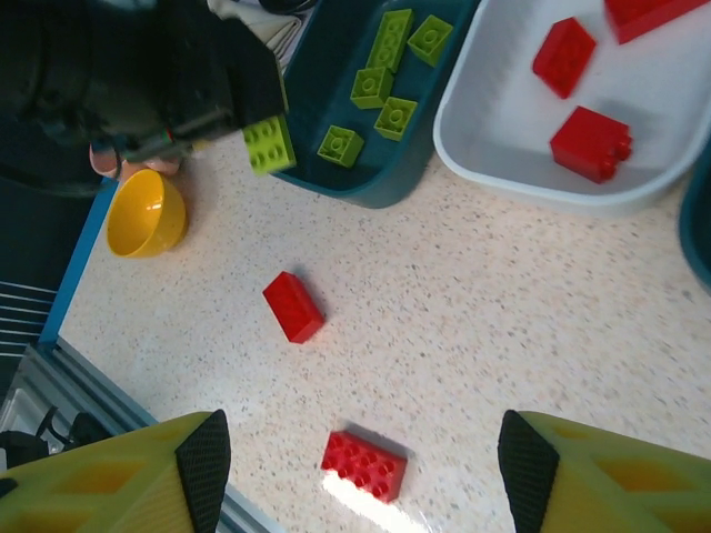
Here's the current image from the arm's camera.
(1) From the camera's view, the space between the green brick located at column 341, row 144 and the red lego brick located at column 591, row 143 lies on which side of the green brick located at column 341, row 144, left or right?
Solution: right
(2) If the gripper must avoid moving toward the red lego brick located at column 591, row 143, should it shift left or right in the camera image?
Solution: left
